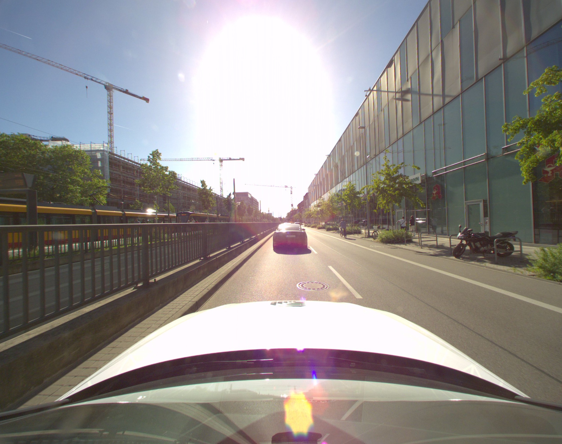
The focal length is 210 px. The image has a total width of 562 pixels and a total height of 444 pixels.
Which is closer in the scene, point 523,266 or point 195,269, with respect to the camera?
point 195,269

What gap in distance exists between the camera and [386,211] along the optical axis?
15755 mm

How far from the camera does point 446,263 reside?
7370mm

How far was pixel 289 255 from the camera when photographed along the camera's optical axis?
9.34 m

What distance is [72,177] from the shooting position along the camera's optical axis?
128 feet

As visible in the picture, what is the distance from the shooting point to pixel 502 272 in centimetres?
601

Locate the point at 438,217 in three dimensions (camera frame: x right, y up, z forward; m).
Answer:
(12.86, 0.25, 17.58)

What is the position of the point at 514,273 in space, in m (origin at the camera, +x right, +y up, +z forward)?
(6.46, -1.47, 5.93)

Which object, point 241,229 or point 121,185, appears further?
point 121,185

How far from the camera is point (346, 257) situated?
864 centimetres

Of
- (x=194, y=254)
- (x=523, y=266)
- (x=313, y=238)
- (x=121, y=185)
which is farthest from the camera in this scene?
(x=121, y=185)

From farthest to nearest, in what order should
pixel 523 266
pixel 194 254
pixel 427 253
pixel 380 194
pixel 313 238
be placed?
pixel 313 238 → pixel 380 194 → pixel 427 253 → pixel 523 266 → pixel 194 254

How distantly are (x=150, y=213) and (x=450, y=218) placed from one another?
3122cm

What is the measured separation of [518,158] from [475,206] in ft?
22.8

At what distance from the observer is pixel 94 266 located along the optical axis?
2.53m

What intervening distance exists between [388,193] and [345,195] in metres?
11.1

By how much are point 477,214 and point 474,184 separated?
171 centimetres

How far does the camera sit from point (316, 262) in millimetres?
7566

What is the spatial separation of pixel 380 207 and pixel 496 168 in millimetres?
6566

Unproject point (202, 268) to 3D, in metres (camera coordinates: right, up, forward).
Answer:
(-2.01, -1.16, 5.12)

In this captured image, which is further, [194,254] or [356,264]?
[356,264]

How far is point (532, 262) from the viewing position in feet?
18.8

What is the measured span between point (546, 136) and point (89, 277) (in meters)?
9.24
